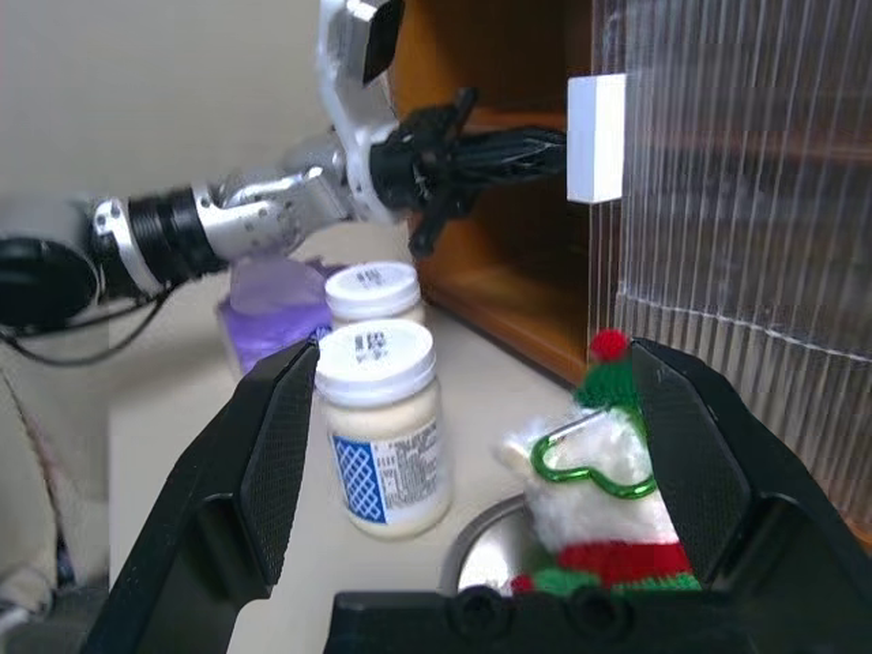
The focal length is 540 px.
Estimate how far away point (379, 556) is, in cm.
25.8
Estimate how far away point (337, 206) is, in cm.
33.4
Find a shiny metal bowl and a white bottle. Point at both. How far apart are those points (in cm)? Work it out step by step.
Shiny metal bowl: at (497, 548), depth ≈ 20.9 cm
White bottle: at (376, 384), depth ≈ 22.3 cm
Offset across the image ≈ 7.9 cm
Depth offset = 22.3 - 20.9 = 1.4 cm
Distance = sqrt(offset across the image^2 + depth offset^2) = sqrt(7.9^2 + 1.4^2) = 8.0 cm
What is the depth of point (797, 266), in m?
0.21
